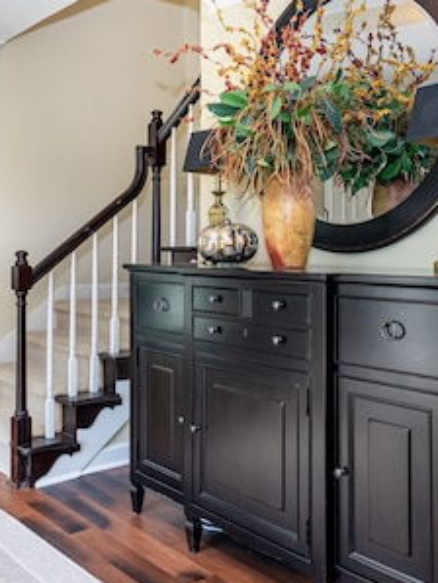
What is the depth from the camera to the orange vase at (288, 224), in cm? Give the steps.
Opposite edges: (288, 177), (288, 270)
Real span across the view ≈ 32.2 cm
Span in the image = 270 - 177 = 93 px
Focal length ≈ 680 px
Distance = focal length * real span / span in the image = 680 * 32.2 / 93 = 235.4 cm
